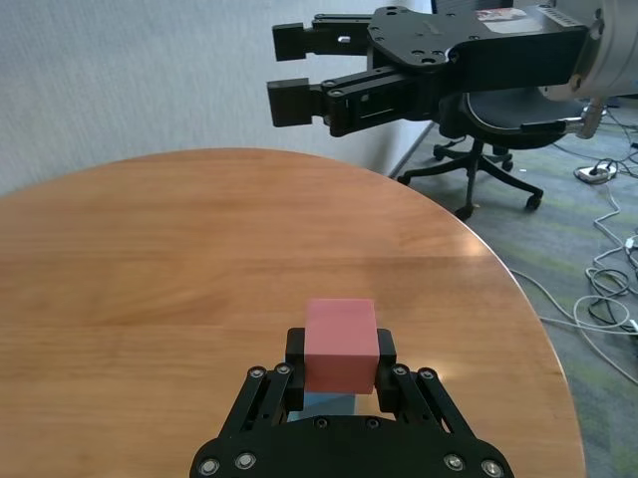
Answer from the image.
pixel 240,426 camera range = 119 mm
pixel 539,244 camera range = 1542 mm
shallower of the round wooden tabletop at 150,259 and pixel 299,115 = pixel 299,115
